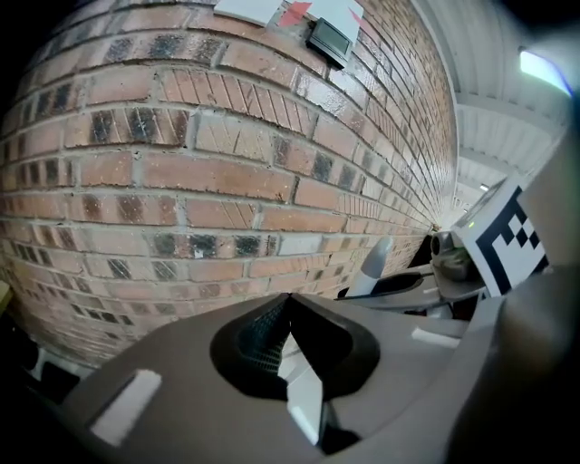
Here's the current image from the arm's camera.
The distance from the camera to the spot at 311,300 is 9 centimetres.
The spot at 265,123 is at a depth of 17 centimetres.
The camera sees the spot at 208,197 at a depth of 19 centimetres.
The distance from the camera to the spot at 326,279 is 47 centimetres.
